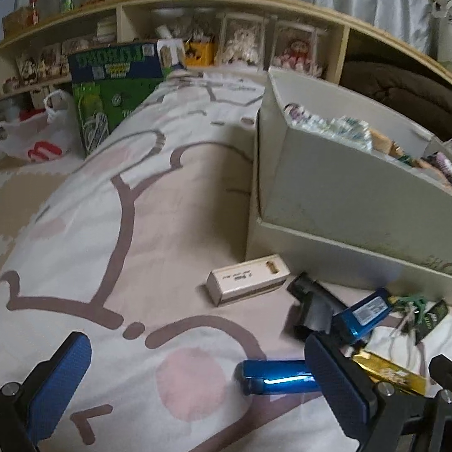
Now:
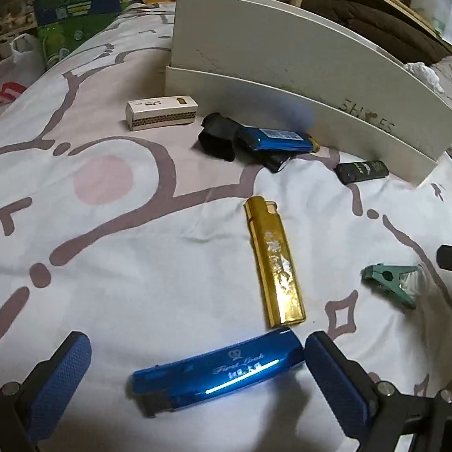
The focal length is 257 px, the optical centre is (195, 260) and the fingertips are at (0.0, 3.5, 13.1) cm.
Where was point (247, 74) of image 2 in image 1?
[343, 236]
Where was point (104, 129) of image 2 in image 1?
[181, 301]
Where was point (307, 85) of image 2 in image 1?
[399, 247]
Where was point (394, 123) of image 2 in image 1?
out of view
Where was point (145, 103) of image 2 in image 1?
[233, 276]
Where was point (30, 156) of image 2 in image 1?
[97, 338]
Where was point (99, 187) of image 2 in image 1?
[189, 395]
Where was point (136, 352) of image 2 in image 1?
out of view
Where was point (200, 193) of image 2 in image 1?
[294, 396]
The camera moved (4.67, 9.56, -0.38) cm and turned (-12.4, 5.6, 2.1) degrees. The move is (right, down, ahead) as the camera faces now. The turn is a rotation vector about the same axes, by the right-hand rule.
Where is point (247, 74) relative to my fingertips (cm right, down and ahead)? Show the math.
Same point in image 1: (343, 236)
Lens distortion: too large to triangulate
Estimated depth ≈ 16.5 cm
Right of the camera ≈ 4.2 cm
Down from the camera ≈ -15.1 cm
Offset = (right, down, depth) - fingertips = (4.2, -15.1, 16.5) - (0.0, 3.5, 13.1) = (4.2, -18.6, 3.4) cm
Would closing now pinch that exact spot? no
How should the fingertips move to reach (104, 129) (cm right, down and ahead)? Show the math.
Same point in image 1: (181, 301)
Lens distortion: too large to triangulate
Estimated depth ≈ 17.7 cm
Right of the camera ≈ -7.4 cm
Down from the camera ≈ -10.5 cm
Offset = (right, down, depth) - fingertips = (-7.4, -10.5, 17.7) - (0.0, 3.5, 13.1) = (-7.4, -14.0, 4.6) cm
Would closing now pinch that exact spot? no
